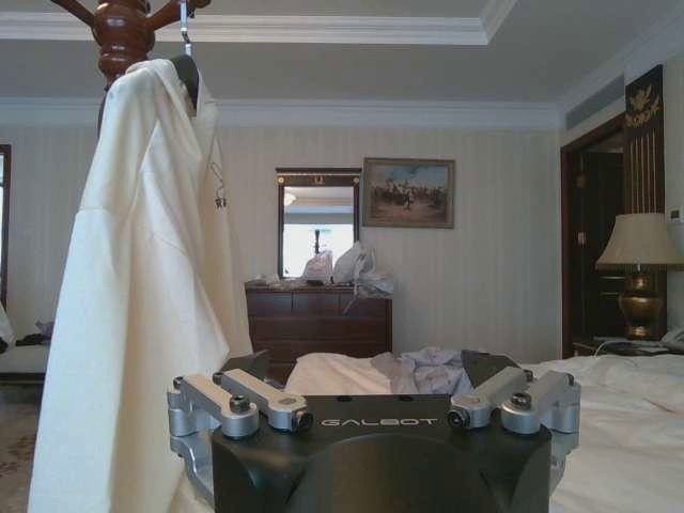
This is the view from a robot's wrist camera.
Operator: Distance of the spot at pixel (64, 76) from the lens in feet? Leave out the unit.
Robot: 10.9
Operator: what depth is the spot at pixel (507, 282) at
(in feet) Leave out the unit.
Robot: 12.3
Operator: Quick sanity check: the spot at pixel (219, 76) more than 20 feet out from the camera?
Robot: No.
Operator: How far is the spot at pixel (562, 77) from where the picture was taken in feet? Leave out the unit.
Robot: 10.8
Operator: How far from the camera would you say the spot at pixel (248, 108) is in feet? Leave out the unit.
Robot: 12.4
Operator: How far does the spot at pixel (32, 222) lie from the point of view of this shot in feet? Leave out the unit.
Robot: 12.3
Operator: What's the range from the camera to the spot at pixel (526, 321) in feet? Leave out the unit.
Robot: 12.3
